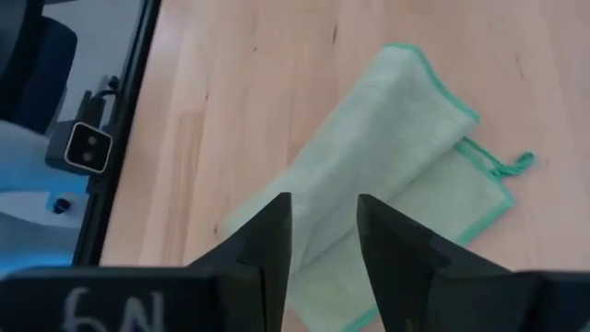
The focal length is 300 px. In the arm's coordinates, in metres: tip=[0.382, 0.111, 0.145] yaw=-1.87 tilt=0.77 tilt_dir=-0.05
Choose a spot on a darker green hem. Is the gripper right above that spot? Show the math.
Darker green hem: pixel (490, 222)
Going straight down, the gripper lands at: (351, 256)
Offset right in the picture ≈ 0.107 m
Offset up in the picture ≈ 0.023 m
Picture right, in the arm's axes = (cos(yaw), sin(yaw)) = (cos(-1.87), sin(-1.87)) = (-0.295, -0.956)
Picture up, in the arm's axes = (-sin(yaw), cos(yaw)) = (0.956, -0.295)
Move = offset right × picture right + offset up × picture up = 0.107 × (-0.295, -0.956) + 0.023 × (0.956, -0.295) = (-0.010, -0.109) m
Target = tip + move = (0.382, 0.111) + (-0.010, -0.109) = (0.372, 0.002) m
Length of the move = √((-0.010)² + (-0.109)²) = 0.109 m
Lined up (within 0.02 m)? 0.109 ≥ 0.02, so no
